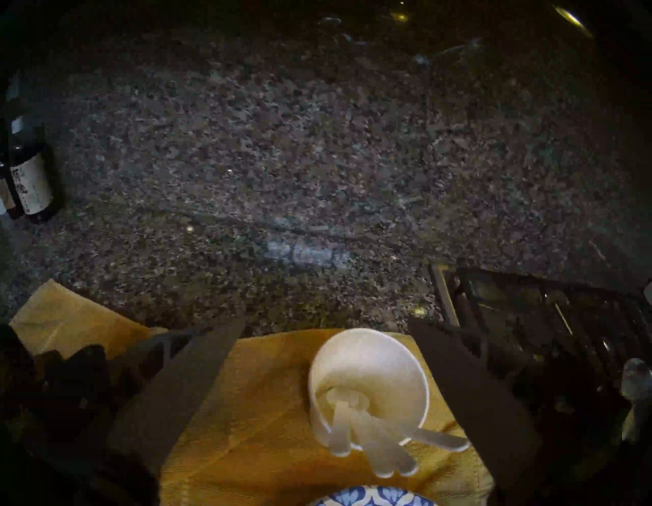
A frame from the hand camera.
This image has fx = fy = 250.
**Question:** How far away does the paper cup at pixel 366,371 sit from the point where this was shot? Answer in a sentence.
**Answer:** The camera is 21.9 centimetres from the paper cup at pixel 366,371.

**Question:** Which of these two is further from the camera: point 274,300, point 182,448? Answer in a sentence.
**Answer:** Point 274,300 is deeper.

**Question:** Report the depth value at point 386,332. Answer in a sentence.
**Answer:** It's roughly 32.4 centimetres from the lens.

**Question:** i need the depth for point 143,232
Tell me briefly.
**Answer:** Close to 38.2 centimetres.

**Question:** am i right that point 527,138 is further from camera than point 373,373
Reply YES or NO.
**Answer:** YES

